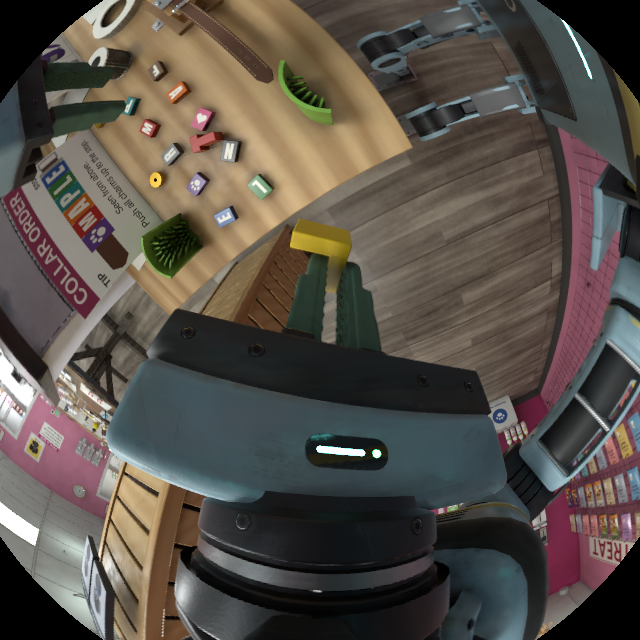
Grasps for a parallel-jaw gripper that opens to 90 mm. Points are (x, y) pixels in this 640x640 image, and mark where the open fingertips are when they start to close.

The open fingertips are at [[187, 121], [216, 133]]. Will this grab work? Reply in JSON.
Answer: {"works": false, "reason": "blocked"}

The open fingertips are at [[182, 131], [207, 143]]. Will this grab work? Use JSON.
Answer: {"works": false, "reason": "misses"}

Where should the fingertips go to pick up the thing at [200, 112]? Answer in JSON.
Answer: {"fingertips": [[190, 118], [217, 124]]}

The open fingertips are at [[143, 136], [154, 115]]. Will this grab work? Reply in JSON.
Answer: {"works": true}

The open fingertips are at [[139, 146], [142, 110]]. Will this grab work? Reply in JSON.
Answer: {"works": false, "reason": "misses"}

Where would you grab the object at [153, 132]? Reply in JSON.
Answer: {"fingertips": [[146, 140], [158, 115]]}

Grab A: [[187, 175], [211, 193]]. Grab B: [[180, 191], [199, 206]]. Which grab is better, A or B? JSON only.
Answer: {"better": "A", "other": "misses"}

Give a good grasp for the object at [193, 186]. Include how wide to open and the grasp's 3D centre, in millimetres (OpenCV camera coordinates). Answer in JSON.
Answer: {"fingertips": [[189, 175], [209, 192]], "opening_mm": 44, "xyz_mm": [-174, -197, 265]}

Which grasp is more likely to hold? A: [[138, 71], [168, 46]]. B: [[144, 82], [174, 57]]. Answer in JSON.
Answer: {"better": "B", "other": "misses"}

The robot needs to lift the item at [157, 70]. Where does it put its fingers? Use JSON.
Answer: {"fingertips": [[149, 81], [170, 61]]}

